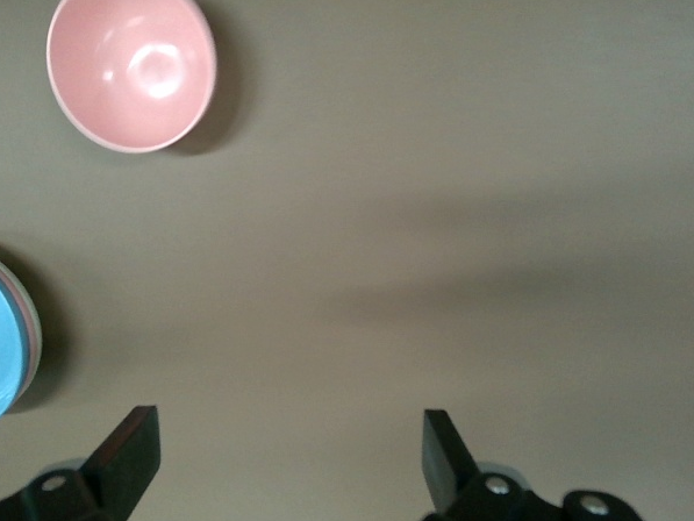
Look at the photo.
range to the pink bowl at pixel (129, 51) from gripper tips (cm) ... 37.6
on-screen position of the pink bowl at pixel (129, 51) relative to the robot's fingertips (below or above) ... above
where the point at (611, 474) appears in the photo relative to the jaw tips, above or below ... below
